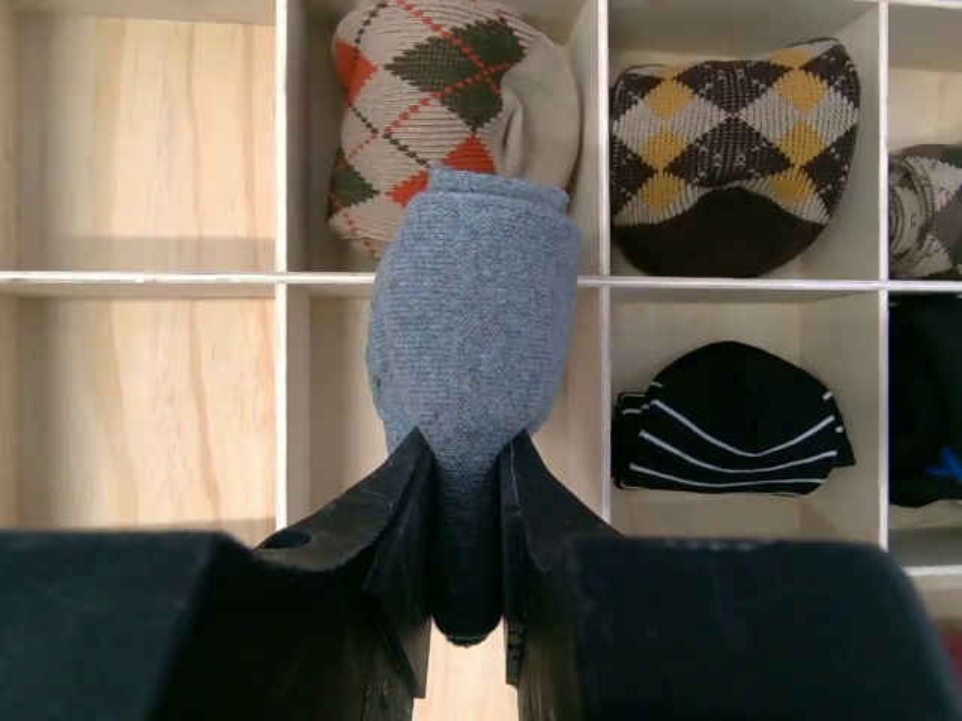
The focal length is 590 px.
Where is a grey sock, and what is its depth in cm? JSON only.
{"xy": [469, 337], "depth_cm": 11.9}
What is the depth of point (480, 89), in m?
0.188
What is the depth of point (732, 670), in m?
0.029
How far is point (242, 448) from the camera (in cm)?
23.1
